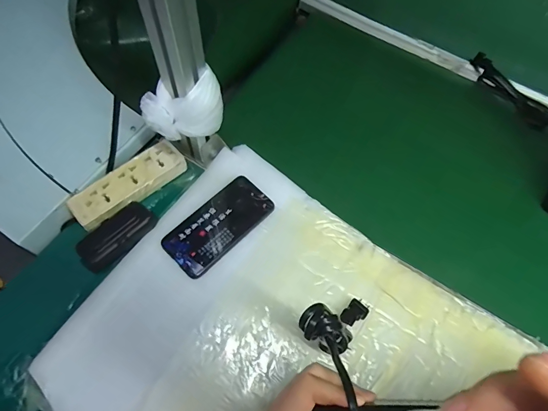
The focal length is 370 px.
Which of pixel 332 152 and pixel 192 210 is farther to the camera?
pixel 332 152

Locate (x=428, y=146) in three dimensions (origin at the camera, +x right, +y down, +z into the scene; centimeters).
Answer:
(31.7, -12.1, 75.4)

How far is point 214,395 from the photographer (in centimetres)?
43.5

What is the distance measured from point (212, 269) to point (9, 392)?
0.273 m

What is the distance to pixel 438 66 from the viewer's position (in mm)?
708

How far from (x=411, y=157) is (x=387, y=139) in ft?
0.206

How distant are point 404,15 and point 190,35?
3.127 feet

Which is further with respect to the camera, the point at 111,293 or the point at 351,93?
the point at 351,93

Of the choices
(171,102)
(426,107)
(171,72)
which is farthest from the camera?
(426,107)

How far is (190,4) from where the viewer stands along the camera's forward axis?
361 mm

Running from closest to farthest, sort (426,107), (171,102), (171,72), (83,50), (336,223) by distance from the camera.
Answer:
1. (171,72)
2. (171,102)
3. (336,223)
4. (83,50)
5. (426,107)

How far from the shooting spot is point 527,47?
3.744ft

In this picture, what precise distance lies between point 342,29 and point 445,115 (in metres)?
0.263

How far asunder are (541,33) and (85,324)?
1.389m

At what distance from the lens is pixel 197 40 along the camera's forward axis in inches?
15.95

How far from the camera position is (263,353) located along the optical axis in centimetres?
45.7

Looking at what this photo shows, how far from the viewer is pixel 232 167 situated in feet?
1.822

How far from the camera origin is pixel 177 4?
348mm

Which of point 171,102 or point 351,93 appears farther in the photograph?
point 351,93

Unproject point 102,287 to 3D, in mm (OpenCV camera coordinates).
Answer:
(-224, 107, 482)

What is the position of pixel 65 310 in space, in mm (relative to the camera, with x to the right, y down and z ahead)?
(-271, 136, 479)

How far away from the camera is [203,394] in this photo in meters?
0.435

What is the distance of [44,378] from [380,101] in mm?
698
